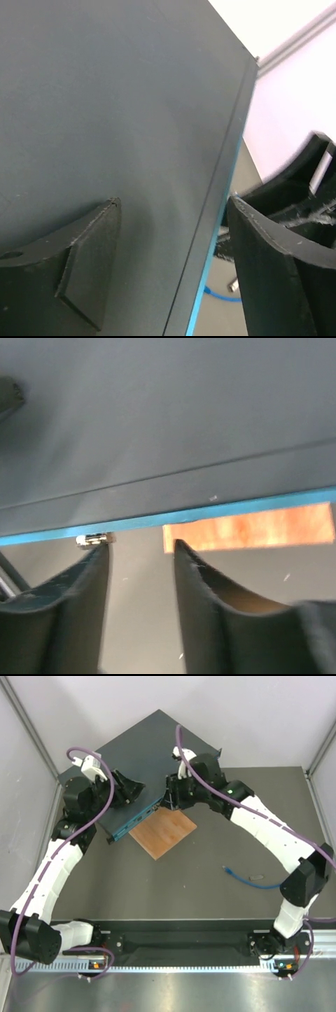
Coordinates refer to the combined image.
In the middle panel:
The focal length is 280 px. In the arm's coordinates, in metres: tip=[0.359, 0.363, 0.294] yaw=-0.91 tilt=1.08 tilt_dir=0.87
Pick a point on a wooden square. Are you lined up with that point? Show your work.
Wooden square: at (248, 529)
Spot straight below the gripper: (212, 550)
Error right in the image ≈ 0.049 m
Error up in the image ≈ 0.028 m
Image right, in the arm's axes = (cos(yaw), sin(yaw)) = (cos(-0.91), sin(-0.91)) = (0.614, -0.790)
Image up, in the arm's axes = (-sin(yaw), cos(yaw)) = (0.790, 0.614)
Move = error right · image right + error up · image up = 0.049 · (0.614, -0.790) + 0.028 · (0.790, 0.614) = (0.052, -0.022) m
Goal = tip + move = (0.359, 0.363) + (0.052, -0.022) = (0.411, 0.341) m
Distance to move = √(0.052² + (-0.022)²) = 0.056 m
Lined up (within 0.02 m)? 0.056 ≥ 0.02, so no
